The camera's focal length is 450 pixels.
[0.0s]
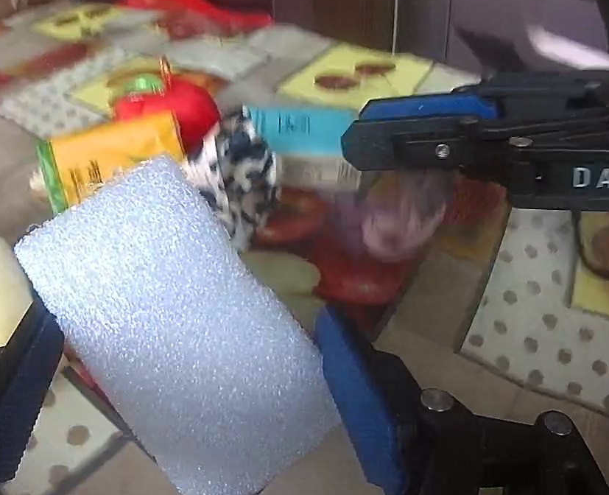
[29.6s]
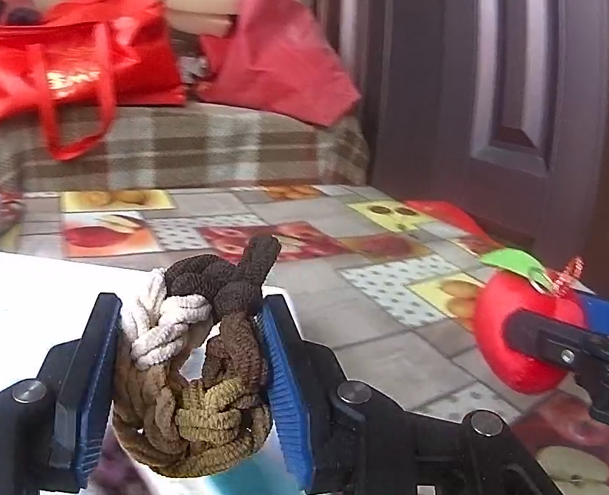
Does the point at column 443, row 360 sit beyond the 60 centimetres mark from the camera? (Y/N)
N

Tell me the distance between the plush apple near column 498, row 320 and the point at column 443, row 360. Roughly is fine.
15 centimetres

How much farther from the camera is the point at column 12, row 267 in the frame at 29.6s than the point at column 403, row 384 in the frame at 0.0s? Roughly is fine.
21 centimetres

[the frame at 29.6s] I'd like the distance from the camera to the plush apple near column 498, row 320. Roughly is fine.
21 centimetres

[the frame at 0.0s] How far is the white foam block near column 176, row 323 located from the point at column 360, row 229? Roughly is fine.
15 centimetres

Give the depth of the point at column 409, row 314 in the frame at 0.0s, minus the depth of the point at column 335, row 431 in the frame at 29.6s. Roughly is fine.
13 centimetres

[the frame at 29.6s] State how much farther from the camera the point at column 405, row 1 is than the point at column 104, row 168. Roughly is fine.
17 centimetres

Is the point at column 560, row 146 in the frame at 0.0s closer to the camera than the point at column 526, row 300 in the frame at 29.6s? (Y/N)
Y

